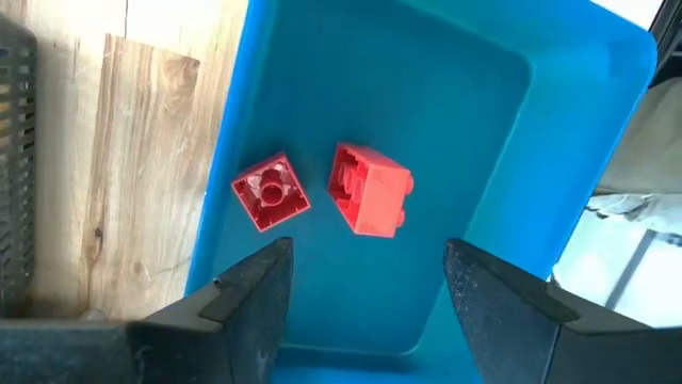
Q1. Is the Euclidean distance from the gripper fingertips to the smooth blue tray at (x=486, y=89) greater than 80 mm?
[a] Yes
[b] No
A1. a

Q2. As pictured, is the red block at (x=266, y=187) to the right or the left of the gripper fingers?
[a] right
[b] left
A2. b

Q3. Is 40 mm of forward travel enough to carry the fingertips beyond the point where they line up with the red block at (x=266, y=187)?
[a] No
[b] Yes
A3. a

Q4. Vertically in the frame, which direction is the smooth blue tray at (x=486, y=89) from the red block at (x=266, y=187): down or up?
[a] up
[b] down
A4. a

